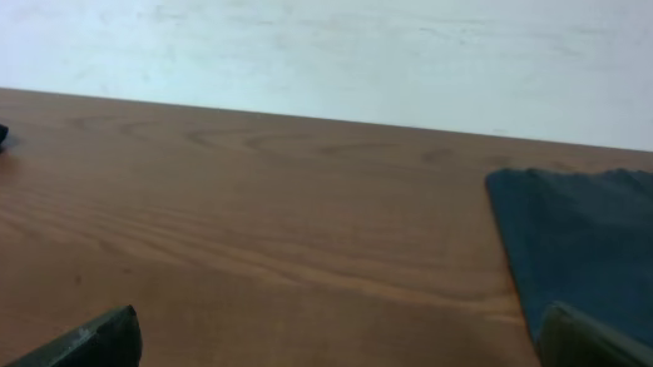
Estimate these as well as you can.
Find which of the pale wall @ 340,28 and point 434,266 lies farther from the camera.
The more distant is the pale wall @ 340,28.
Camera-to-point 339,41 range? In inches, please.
About 22.2 inches from the camera.
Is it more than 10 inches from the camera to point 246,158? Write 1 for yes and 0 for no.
1
